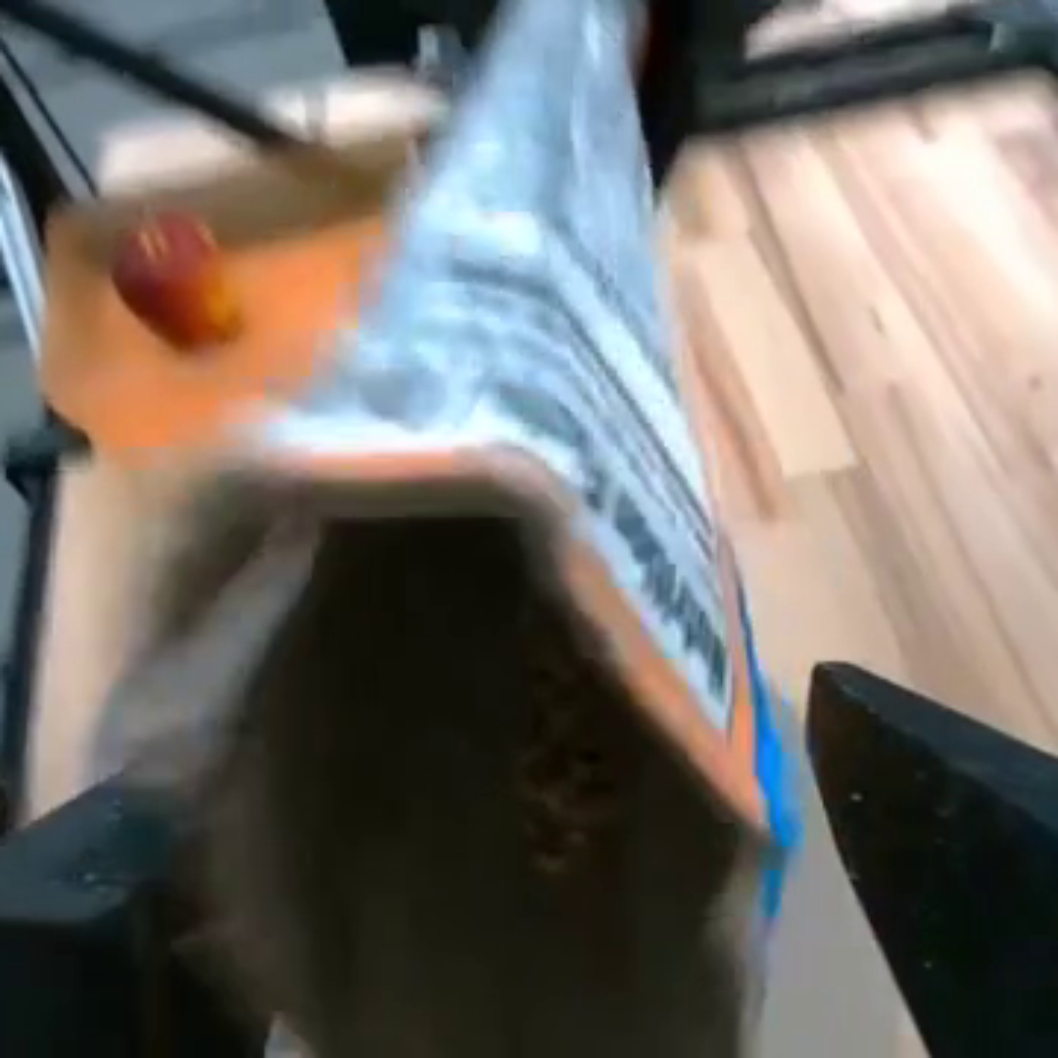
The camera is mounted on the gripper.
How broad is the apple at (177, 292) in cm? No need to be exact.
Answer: 7 centimeters wide.
